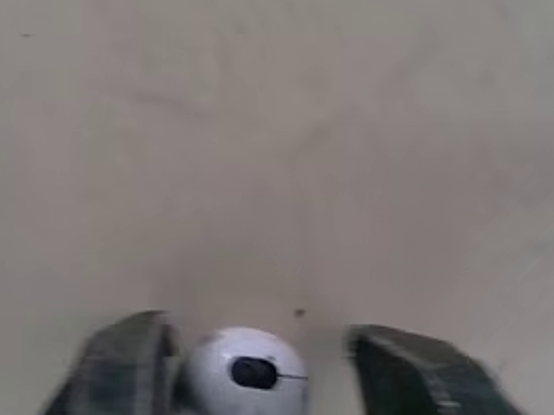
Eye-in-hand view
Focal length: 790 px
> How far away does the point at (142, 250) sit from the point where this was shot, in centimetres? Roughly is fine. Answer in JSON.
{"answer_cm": 10}
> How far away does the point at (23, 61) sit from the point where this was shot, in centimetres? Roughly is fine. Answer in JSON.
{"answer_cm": 9}
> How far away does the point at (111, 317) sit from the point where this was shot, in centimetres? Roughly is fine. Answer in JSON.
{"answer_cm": 10}
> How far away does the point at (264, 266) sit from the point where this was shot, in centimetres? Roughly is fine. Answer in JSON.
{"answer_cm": 10}
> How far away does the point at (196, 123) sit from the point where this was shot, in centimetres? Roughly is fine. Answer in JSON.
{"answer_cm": 10}
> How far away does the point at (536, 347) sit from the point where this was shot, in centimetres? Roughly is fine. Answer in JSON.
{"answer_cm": 10}
